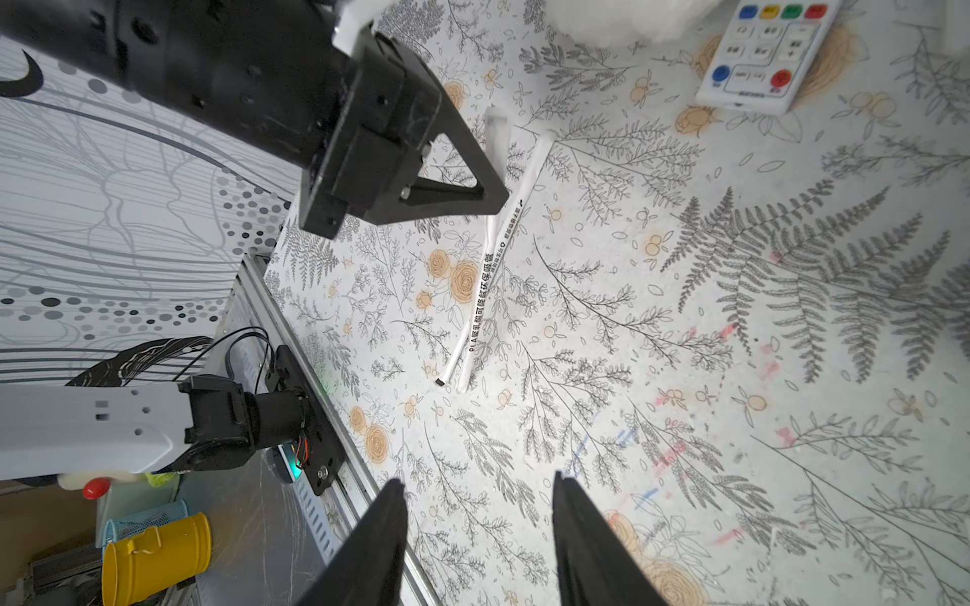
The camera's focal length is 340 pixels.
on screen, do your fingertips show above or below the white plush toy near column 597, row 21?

below

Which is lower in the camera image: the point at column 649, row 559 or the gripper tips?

the point at column 649, row 559

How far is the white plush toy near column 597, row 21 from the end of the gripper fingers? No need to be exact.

26 centimetres

